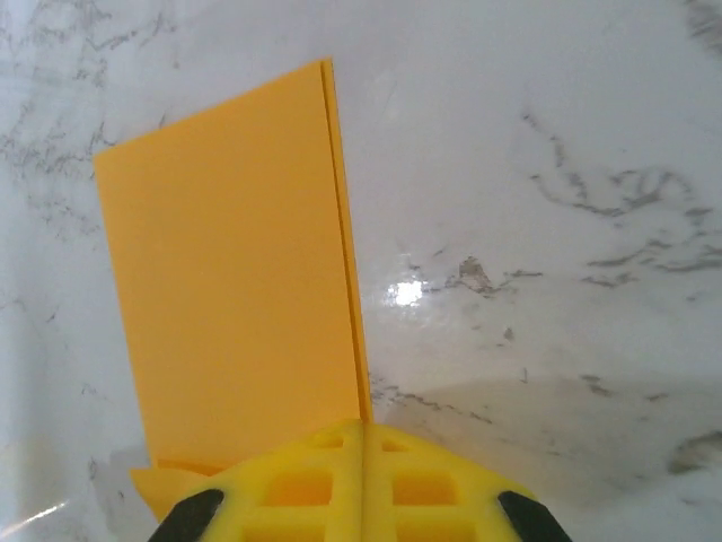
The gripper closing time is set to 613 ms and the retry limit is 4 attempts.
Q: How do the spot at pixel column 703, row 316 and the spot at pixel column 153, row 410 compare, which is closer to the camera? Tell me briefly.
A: The spot at pixel column 703, row 316 is closest.
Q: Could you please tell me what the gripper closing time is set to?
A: 613 ms
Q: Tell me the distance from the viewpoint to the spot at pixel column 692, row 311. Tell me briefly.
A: It's about 6.1 cm away.
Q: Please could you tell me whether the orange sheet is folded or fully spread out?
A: It is folded.
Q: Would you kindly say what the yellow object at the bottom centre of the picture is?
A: It is the yellow pair of gripper fingers, with openings in them.
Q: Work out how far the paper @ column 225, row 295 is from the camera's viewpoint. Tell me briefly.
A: Roughly 12.3 cm from the viewpoint.
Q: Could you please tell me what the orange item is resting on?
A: The orange item is resting on a white surface with grey marbled veining.
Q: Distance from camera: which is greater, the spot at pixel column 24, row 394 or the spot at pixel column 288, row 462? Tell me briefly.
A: Farther: the spot at pixel column 24, row 394
